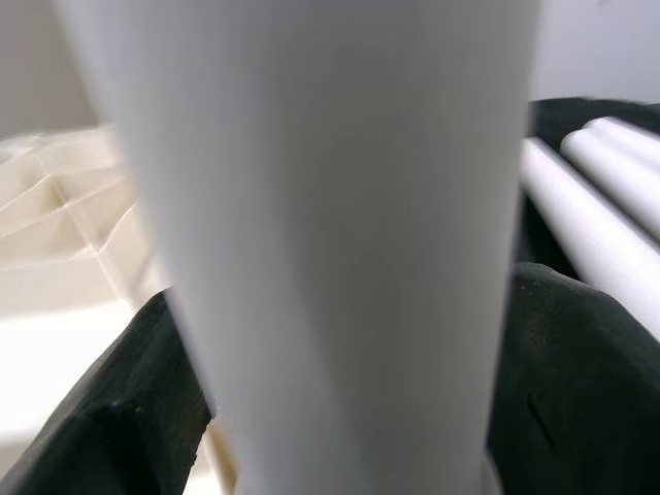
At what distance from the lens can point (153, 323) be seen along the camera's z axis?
0.214 ft

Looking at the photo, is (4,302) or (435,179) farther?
(4,302)

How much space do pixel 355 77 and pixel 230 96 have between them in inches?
0.52

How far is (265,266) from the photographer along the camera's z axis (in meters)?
0.049

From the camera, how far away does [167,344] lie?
63 millimetres

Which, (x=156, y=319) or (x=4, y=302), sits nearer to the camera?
(x=156, y=319)

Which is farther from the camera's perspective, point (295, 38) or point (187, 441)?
point (187, 441)

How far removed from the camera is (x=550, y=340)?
0.066m

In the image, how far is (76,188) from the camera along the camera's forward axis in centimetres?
33.5

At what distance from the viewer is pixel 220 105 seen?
4.5cm

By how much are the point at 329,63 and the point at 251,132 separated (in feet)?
0.035

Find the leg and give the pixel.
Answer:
[330,237]

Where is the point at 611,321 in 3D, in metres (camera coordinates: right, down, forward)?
(0.043, 0.012, 0.063)

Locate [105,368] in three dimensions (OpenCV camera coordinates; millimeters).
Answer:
(-32, 18, 59)

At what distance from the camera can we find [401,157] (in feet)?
0.150

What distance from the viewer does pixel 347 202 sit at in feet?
0.148

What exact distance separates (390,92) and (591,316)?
48 mm
